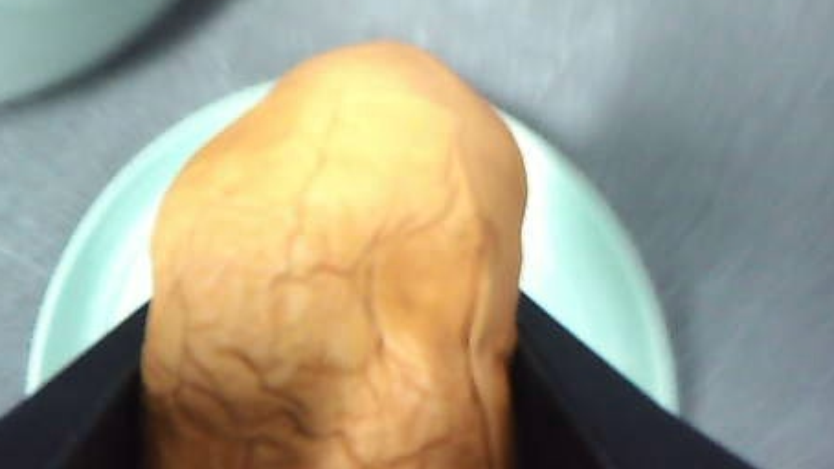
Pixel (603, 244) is 2.0cm above the tabletop.
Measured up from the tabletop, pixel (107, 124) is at 0.0cm.
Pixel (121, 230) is 1.8cm above the tabletop.
